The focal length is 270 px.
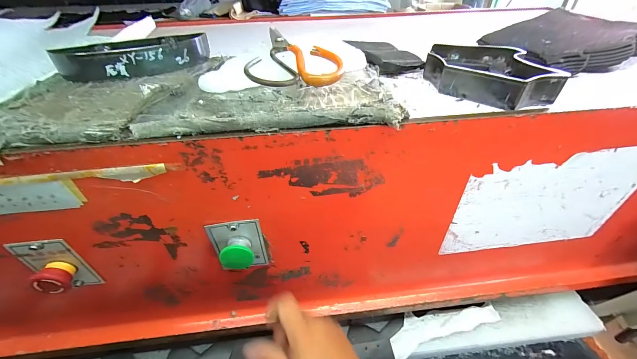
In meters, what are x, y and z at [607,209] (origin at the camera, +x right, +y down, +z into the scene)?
(0.407, 0.042, 0.383)

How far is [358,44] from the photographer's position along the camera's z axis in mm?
413

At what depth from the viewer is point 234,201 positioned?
291mm

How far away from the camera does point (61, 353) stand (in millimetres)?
407

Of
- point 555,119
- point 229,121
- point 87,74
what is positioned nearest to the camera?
point 229,121

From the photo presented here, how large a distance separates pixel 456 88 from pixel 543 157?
0.408 ft

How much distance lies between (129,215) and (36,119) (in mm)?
114

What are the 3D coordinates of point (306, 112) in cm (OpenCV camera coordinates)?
(-1.1, -6.0, 24.4)

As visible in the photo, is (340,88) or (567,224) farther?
(567,224)

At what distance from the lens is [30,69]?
38.5 cm

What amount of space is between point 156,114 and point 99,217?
0.419ft

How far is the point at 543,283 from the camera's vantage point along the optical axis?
467 millimetres

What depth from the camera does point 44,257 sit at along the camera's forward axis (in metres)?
0.302

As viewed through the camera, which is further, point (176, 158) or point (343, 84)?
point (343, 84)

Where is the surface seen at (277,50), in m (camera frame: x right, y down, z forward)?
(-0.050, -0.155, 0.328)

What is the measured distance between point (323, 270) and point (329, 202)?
14.0 centimetres

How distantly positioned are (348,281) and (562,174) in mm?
315

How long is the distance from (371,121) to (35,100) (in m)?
0.338

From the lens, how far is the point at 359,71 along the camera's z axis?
1.083 ft

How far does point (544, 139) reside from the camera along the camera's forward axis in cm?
28.7

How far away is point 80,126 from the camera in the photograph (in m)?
0.236

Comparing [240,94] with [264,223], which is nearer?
[240,94]

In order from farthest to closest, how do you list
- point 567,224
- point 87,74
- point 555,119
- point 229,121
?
point 567,224 → point 87,74 → point 555,119 → point 229,121
